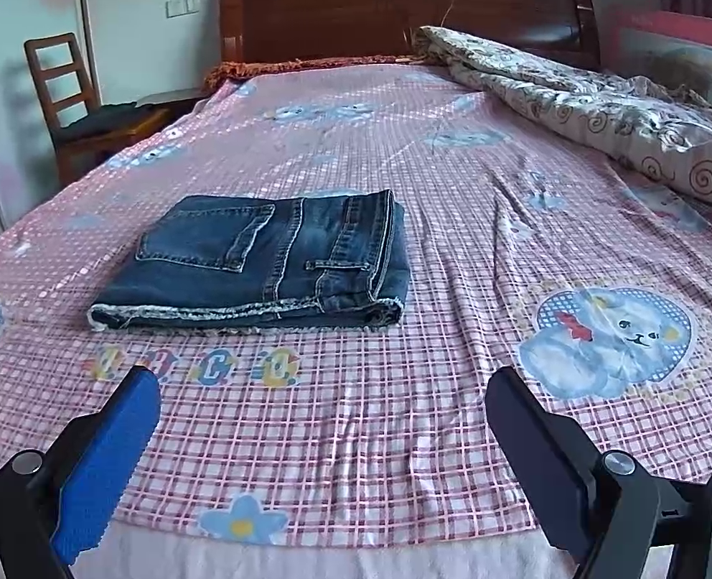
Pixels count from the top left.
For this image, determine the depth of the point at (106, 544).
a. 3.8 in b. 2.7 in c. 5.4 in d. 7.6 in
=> d. 7.6 in
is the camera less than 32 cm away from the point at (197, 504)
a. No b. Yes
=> b. Yes
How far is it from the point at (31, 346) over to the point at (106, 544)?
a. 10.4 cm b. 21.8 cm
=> b. 21.8 cm
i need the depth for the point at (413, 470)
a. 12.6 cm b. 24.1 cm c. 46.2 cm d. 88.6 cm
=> b. 24.1 cm
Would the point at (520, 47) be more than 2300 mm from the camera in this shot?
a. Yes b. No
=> b. No
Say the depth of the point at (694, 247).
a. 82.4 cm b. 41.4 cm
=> b. 41.4 cm
